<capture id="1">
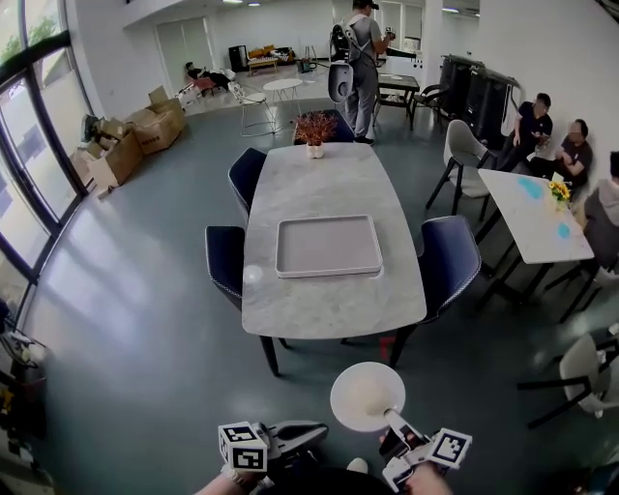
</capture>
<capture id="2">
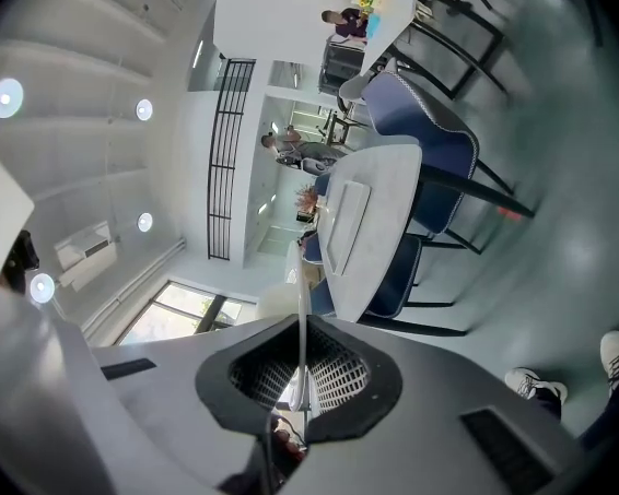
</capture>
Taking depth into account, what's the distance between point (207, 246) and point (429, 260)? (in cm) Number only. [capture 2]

607

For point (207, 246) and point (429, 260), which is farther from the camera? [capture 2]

point (207, 246)

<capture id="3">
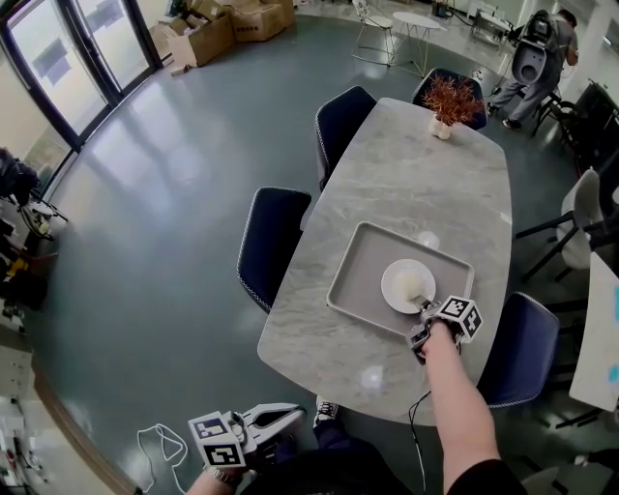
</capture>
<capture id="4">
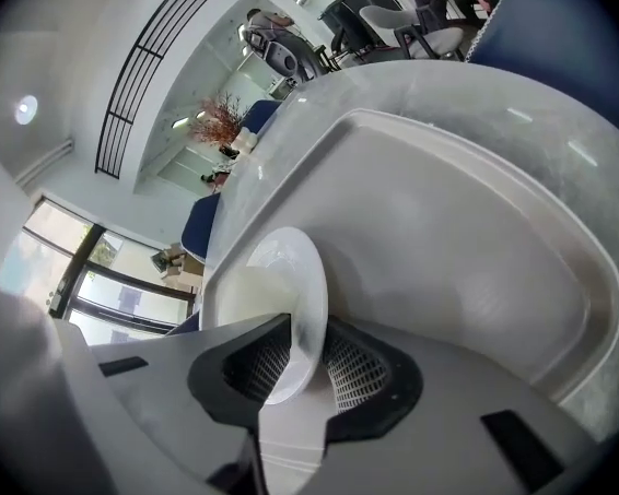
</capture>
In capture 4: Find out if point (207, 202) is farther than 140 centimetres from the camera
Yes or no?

no

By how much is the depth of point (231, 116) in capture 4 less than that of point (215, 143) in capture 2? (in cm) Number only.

317

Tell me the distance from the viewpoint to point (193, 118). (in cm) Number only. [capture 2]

313

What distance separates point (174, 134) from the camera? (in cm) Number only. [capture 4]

332

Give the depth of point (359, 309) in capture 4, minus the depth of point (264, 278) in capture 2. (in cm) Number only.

-518

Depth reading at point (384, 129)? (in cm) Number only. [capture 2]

60

